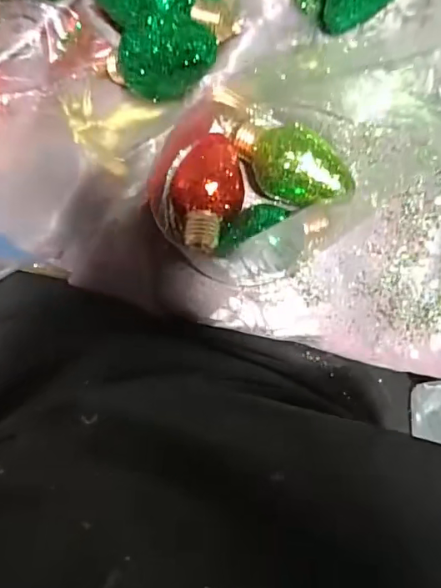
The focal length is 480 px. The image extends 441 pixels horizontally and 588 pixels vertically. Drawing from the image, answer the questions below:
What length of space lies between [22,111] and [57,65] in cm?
4.4

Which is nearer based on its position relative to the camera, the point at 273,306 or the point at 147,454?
the point at 147,454

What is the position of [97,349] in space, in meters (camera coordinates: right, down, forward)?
(-0.088, 0.040, 0.339)

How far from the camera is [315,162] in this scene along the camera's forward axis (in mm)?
341

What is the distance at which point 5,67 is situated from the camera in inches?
14.30

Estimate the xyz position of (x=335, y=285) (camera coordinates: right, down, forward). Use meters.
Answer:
(0.091, -0.006, 0.396)

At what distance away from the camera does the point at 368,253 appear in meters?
0.402

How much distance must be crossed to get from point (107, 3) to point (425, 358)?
369 mm

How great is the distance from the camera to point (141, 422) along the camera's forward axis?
217 mm

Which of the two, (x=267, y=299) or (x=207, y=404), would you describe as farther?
(x=267, y=299)

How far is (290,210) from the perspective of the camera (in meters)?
0.358

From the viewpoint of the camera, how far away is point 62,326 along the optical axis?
0.353 metres

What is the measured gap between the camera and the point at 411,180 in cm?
40.8

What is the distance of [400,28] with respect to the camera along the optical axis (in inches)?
16.09

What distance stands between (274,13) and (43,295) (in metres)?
0.278

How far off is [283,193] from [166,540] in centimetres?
25.8

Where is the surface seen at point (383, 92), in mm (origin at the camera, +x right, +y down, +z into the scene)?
(128, -158, 402)

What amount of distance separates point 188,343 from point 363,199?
18.2cm

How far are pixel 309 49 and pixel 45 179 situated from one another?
8.85 inches

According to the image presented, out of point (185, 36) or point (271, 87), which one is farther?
point (271, 87)

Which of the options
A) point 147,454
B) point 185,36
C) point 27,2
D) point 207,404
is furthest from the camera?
point 27,2

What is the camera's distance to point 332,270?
39.7 cm

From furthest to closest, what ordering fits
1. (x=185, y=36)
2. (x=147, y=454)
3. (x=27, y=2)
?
(x=27, y=2) > (x=185, y=36) > (x=147, y=454)
